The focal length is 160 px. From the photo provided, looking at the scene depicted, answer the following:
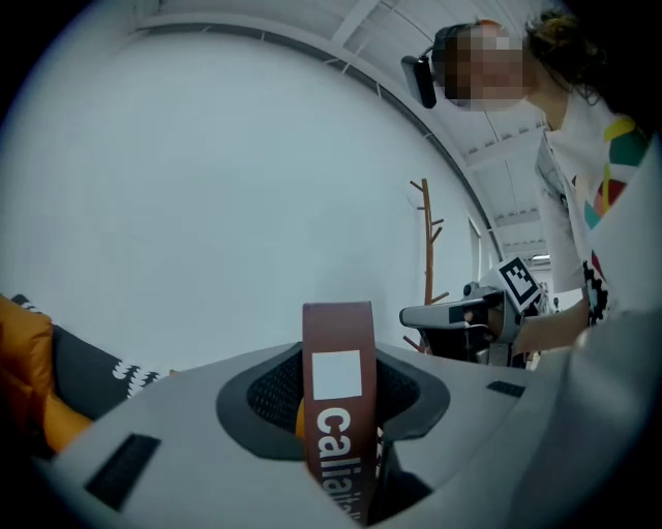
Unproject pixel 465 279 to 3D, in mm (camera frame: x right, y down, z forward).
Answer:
(1358, 134, 1265)

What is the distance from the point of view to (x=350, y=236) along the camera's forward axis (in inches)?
24.68

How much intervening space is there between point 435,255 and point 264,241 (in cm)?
105.2

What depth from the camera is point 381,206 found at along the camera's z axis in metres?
0.731

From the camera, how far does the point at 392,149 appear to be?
0.865 metres

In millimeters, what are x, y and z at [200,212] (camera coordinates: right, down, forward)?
(-398, -166, 386)

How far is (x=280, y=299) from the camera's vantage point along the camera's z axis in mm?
485

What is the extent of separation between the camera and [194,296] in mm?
365

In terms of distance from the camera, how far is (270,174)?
1.636ft

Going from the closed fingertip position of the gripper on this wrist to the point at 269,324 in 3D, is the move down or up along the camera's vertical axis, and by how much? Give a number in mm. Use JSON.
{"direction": "down", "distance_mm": 134}

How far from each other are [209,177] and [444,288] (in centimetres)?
144.0

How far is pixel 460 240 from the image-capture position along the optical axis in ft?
4.154

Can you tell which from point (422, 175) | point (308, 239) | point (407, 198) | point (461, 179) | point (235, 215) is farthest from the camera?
point (461, 179)

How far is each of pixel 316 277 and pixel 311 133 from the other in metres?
0.655

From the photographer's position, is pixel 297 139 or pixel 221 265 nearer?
pixel 221 265

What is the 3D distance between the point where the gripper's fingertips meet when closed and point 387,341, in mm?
698

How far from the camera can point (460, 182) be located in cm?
161.7

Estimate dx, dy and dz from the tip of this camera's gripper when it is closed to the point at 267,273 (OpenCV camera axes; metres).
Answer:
(-0.204, -0.030, 0.362)

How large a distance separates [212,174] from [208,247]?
0.255m

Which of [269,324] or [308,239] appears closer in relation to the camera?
[269,324]

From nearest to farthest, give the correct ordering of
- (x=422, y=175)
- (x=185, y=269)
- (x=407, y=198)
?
(x=185, y=269)
(x=407, y=198)
(x=422, y=175)

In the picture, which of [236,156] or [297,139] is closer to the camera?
[236,156]

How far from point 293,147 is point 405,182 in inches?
28.33

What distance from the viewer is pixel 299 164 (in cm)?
55.3

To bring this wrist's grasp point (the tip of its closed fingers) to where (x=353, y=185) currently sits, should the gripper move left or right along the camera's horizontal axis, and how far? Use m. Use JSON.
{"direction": "right", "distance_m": 0.100}

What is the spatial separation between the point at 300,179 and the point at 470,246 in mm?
1947

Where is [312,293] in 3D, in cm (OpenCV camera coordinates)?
(-5.8, 9.7, 53.6)
